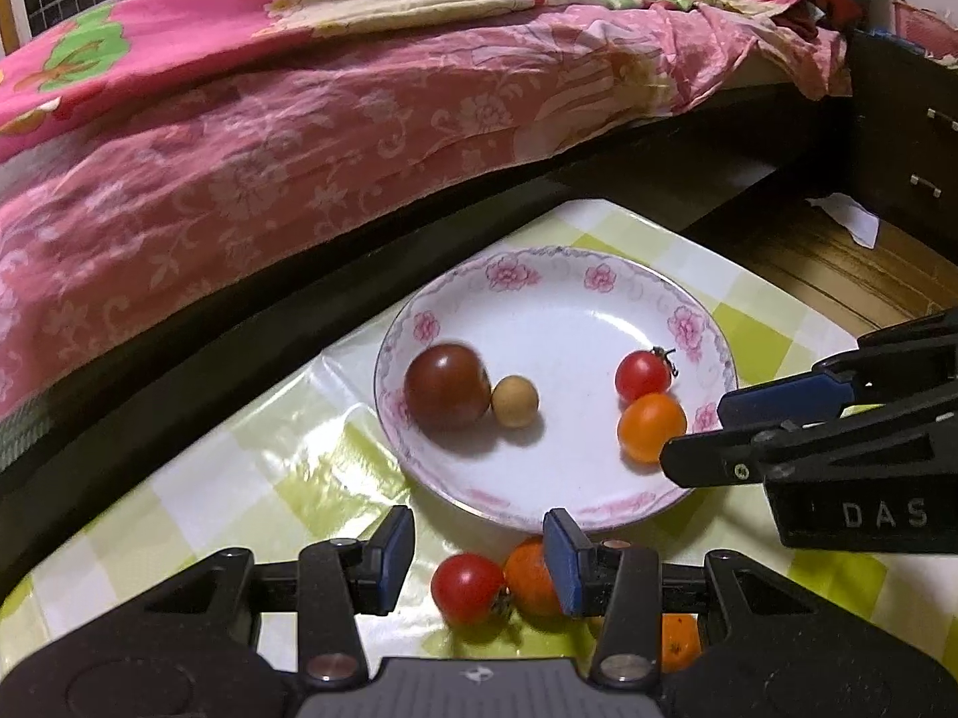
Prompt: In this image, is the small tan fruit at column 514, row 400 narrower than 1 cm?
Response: nope

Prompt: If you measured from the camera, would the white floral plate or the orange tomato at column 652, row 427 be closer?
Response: the orange tomato

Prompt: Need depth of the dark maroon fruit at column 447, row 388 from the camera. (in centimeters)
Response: 22.9 cm

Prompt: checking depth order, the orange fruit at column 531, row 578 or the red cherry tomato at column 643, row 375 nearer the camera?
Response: the orange fruit

